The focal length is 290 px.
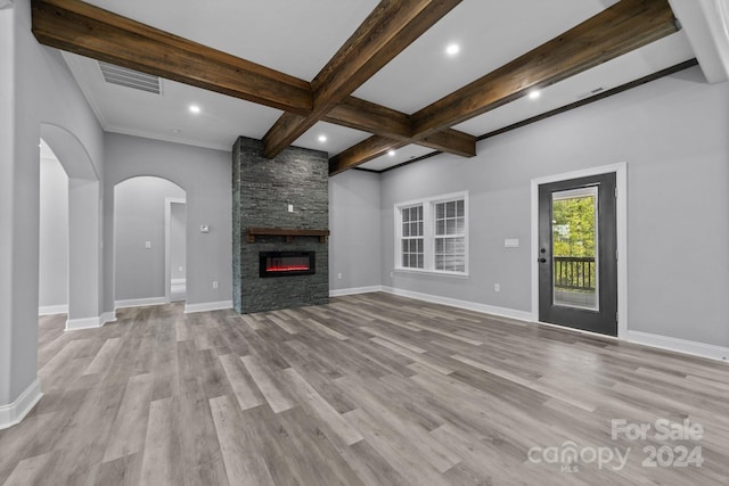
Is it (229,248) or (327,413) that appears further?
(229,248)

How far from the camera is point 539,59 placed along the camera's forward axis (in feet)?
9.25

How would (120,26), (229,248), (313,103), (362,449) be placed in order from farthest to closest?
1. (229,248)
2. (313,103)
3. (120,26)
4. (362,449)

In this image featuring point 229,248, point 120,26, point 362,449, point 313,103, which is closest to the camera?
point 362,449

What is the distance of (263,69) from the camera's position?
312 centimetres

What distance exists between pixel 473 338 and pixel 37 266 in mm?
4153

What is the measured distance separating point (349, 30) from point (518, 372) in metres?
3.40

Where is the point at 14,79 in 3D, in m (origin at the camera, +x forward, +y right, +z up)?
(1.93, -2.32, 1.08)

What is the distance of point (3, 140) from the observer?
188cm

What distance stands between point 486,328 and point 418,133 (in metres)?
2.87

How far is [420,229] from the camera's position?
21.0 ft

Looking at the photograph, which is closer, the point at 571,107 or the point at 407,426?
the point at 407,426

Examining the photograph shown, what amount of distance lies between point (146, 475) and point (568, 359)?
135 inches

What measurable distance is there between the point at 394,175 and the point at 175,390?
5.77 m

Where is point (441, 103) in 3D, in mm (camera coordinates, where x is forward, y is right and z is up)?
(3793, 999, 1821)

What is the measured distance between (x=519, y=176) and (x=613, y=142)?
1.15 m

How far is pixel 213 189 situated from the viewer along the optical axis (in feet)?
17.8

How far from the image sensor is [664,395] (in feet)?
7.18

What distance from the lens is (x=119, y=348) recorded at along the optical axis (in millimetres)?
3307

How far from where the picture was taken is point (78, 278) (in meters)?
4.05

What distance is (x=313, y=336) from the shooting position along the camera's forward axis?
12.2 ft

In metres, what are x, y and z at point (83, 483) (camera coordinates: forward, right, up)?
(1.40, -1.35, -1.16)

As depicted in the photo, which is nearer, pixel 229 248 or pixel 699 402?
pixel 699 402
